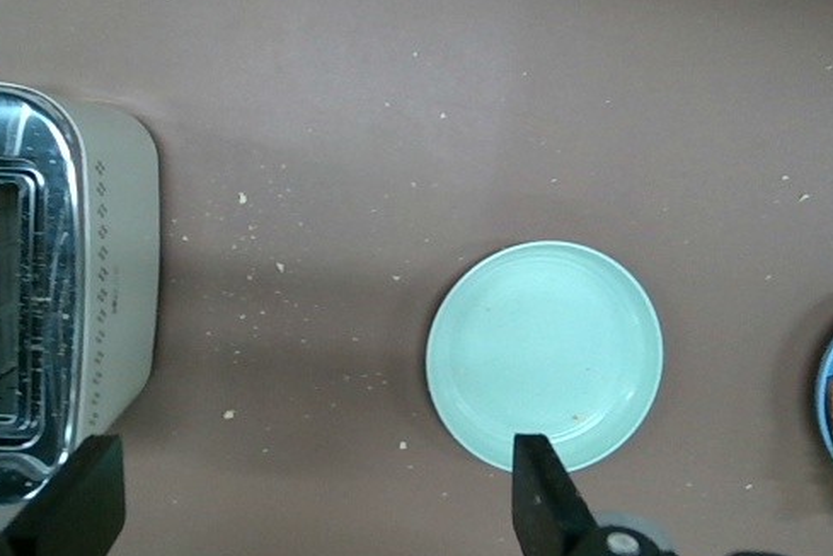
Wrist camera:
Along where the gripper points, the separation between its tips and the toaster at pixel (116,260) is 27 centimetres.
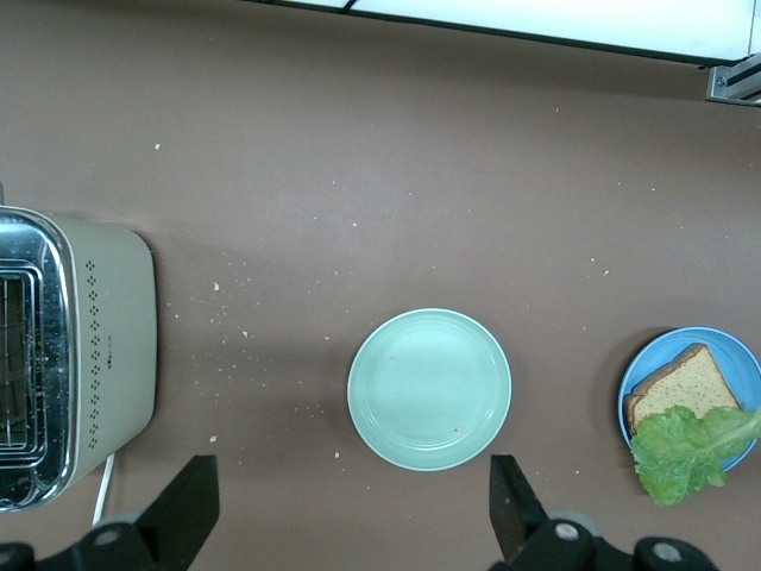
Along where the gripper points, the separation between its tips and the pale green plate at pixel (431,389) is 40 centimetres.
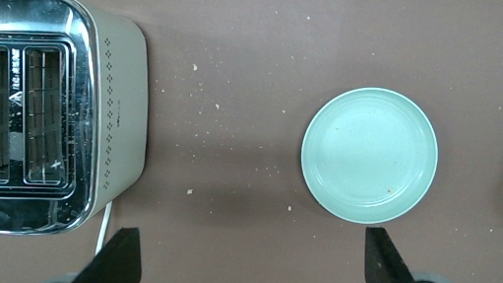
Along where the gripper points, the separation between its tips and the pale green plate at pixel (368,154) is 40 centimetres.
